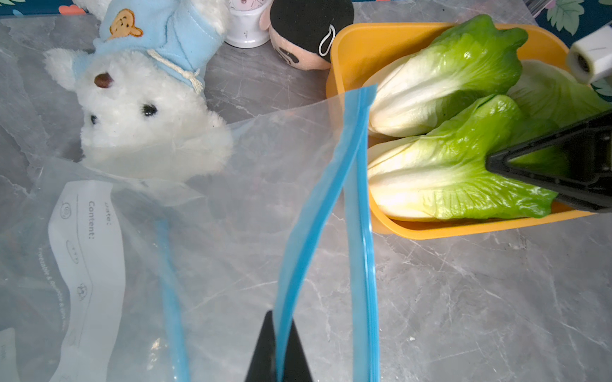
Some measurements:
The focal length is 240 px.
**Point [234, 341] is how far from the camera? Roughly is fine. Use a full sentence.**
Point [234, 341] appears at a camera distance of 234 millimetres.

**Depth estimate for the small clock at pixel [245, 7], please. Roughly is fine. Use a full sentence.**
Judging by eye, the small clock at pixel [245, 7] is 293 millimetres from the camera.

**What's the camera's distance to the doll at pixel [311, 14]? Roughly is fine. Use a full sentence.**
Relative to the camera, the doll at pixel [311, 14] sits at a depth of 273 millimetres.

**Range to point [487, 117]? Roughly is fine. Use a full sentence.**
Looking through the camera, point [487, 117] is about 255 millimetres away.

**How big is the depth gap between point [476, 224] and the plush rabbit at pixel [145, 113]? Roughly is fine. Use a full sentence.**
The depth of point [476, 224] exceeds that of the plush rabbit at pixel [145, 113] by 66 millimetres.

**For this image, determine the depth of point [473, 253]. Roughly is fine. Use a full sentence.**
Point [473, 253] sits 330 millimetres from the camera.

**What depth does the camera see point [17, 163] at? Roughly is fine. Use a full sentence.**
Seen from the camera, point [17, 163] lies at a depth of 228 millimetres.

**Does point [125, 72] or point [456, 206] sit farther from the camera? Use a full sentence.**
Looking at point [125, 72] and point [456, 206], the one further back is point [456, 206].

